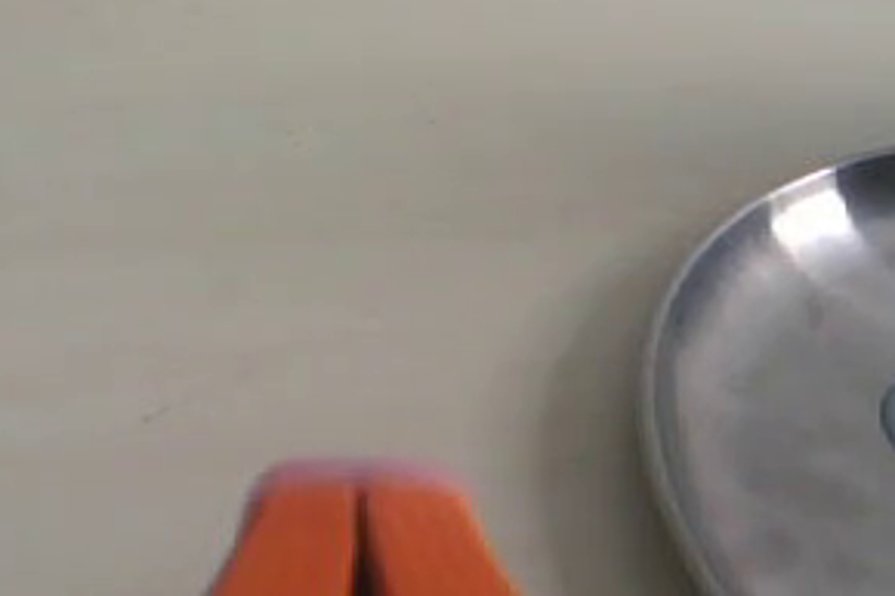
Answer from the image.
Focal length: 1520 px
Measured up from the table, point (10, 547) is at 0.0 inches.
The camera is 10.2 inches above the table.
